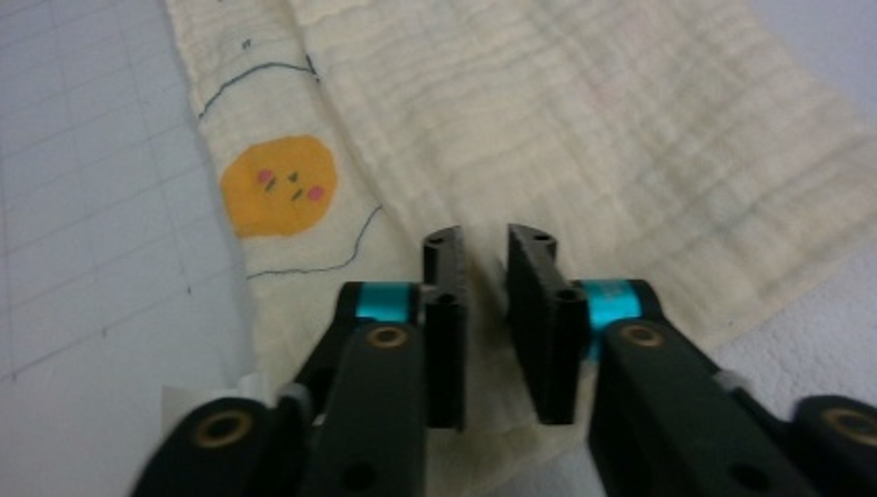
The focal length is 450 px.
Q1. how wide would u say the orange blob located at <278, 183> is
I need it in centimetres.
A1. 3.4 cm.

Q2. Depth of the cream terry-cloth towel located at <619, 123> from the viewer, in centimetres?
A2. 13.2 cm.

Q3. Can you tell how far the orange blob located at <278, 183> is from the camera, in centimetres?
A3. 13.4 cm.

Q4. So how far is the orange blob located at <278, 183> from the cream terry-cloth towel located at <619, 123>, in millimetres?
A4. 103 mm.

